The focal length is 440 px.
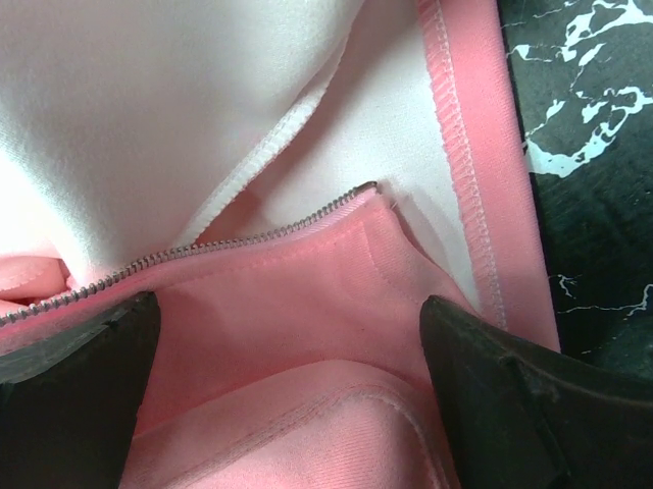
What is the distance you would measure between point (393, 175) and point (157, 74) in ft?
0.26

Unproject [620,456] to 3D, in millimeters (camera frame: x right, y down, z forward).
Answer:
(39, 29, 61)

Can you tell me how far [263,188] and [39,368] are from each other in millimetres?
104

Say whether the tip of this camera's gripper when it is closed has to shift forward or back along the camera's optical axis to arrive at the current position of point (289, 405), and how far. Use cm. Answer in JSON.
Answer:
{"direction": "back", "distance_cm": 2.0}

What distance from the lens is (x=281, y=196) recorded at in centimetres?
16.8

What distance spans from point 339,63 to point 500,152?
0.190 ft

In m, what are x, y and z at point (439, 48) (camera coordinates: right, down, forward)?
(0.033, -0.058, 0.134)

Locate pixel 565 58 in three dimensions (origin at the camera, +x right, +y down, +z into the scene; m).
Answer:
(0.063, -0.049, 0.121)

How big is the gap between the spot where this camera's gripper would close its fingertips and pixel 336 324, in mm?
18

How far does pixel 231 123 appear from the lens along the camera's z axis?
136 millimetres

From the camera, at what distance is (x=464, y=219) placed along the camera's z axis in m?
0.14

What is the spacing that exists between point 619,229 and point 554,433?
7.3 centimetres

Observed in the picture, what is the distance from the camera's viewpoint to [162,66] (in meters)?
0.12

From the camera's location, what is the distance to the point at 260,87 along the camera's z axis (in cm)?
12.9

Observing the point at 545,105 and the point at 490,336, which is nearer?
the point at 490,336

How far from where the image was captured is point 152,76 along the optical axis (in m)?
0.12

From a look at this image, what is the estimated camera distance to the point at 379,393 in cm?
13.1

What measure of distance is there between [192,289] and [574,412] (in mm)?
111

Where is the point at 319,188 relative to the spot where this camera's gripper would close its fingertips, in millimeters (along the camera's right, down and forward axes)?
(10, -39, 14)

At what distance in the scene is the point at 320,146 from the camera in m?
0.16

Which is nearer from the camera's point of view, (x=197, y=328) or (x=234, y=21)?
(x=234, y=21)

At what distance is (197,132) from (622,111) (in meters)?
0.12

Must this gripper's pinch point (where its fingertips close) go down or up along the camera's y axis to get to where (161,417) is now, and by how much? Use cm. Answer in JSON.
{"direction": "down", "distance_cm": 3.3}

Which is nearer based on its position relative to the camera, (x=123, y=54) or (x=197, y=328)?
(x=123, y=54)

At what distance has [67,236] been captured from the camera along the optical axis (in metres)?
0.12
